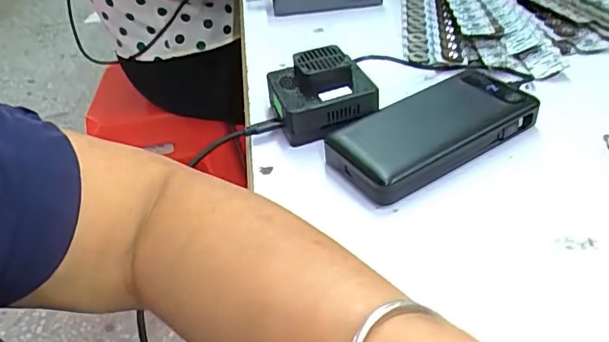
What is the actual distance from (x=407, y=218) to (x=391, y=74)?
0.561 feet

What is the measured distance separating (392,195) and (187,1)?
636 mm

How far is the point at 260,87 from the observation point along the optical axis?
34.57 inches

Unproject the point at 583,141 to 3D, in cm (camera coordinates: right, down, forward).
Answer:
(21.0, -2.2, 38.7)

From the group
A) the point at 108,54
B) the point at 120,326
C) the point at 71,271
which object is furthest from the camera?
the point at 120,326

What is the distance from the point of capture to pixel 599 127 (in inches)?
15.80

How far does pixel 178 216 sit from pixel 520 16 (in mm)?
470

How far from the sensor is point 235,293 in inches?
7.95

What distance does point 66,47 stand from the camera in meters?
2.14

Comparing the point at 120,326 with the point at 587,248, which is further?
the point at 120,326

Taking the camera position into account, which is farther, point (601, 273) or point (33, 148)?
point (601, 273)

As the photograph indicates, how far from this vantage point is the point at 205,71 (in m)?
0.89

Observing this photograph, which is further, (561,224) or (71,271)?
(561,224)

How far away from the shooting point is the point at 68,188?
7.93 inches

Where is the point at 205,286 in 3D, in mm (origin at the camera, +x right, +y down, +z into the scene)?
(-40, 47, 207)

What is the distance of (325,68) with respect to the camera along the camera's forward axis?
1.382 feet

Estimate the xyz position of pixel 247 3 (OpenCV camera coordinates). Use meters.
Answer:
(-0.076, -0.225, 0.689)

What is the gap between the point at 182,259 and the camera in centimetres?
21.3

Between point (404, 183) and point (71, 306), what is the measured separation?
0.21 metres

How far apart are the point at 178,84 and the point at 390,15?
41.5 centimetres

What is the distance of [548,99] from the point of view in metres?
0.44

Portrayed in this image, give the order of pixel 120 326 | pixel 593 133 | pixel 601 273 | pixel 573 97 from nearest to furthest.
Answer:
pixel 601 273 < pixel 593 133 < pixel 573 97 < pixel 120 326

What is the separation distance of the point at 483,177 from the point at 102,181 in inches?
10.39
